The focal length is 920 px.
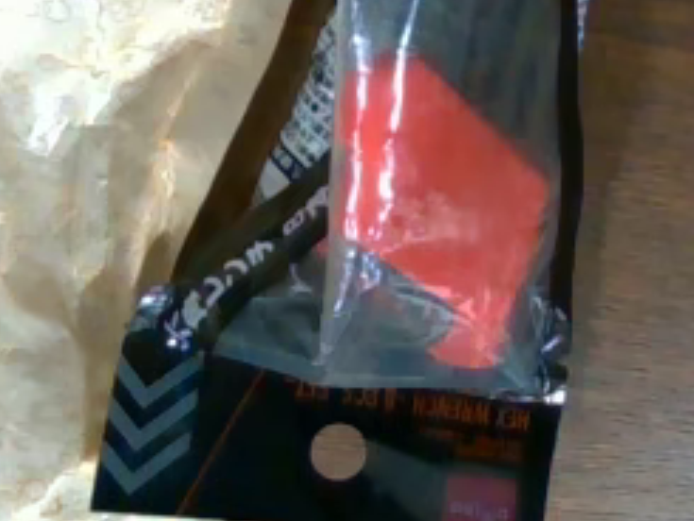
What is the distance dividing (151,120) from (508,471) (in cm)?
8.6

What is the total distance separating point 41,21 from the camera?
0.15 meters

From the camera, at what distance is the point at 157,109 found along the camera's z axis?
0.15m

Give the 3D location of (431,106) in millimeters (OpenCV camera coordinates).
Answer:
(11, -20, 121)

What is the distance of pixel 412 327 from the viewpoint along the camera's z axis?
141 mm

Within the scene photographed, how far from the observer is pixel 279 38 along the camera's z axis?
0.484 ft

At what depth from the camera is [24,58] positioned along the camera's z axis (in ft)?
0.49

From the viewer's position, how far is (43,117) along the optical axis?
0.16m

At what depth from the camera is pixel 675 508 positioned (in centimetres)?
17.7

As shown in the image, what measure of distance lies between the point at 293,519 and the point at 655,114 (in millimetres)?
94

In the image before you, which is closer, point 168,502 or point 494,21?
point 494,21

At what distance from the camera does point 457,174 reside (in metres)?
0.13

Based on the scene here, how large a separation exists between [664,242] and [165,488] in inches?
3.74

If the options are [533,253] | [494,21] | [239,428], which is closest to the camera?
[494,21]

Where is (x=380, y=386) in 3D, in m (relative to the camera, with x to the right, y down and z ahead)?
(0.006, 0.022, 0.163)

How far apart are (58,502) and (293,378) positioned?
0.04m

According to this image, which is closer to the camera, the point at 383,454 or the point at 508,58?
the point at 508,58

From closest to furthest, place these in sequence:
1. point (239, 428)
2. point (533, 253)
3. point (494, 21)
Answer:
point (494, 21) < point (533, 253) < point (239, 428)

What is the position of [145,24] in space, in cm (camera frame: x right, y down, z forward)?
(-2.9, -3.5, 14.8)

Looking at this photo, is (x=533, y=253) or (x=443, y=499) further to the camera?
(x=443, y=499)

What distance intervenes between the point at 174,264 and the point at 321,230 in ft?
0.09

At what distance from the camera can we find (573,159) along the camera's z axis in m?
0.14

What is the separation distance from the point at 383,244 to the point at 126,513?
0.221 ft
